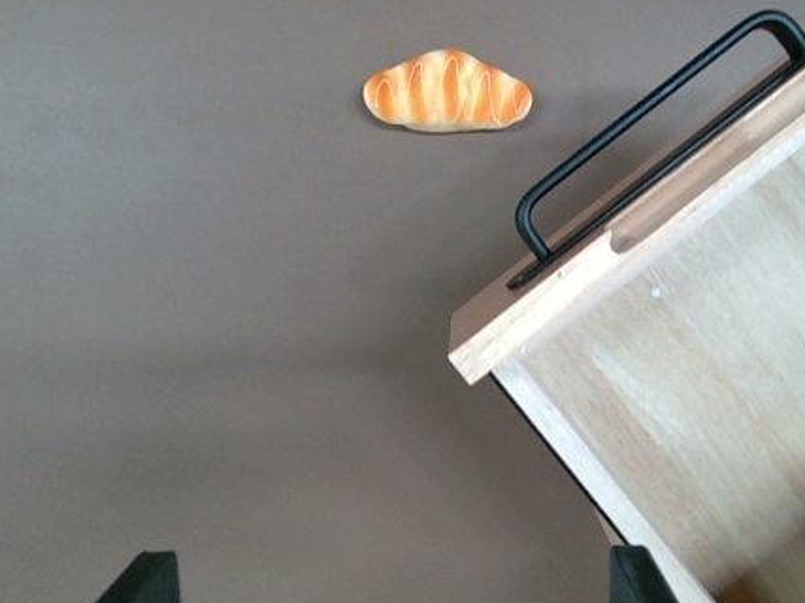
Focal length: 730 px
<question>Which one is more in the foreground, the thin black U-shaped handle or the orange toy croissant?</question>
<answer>The thin black U-shaped handle.</answer>
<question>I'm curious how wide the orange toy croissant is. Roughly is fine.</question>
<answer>6 cm.</answer>
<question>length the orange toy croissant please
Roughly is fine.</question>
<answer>13 cm.</answer>
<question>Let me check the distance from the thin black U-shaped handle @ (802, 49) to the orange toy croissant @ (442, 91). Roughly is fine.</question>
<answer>30 cm.</answer>
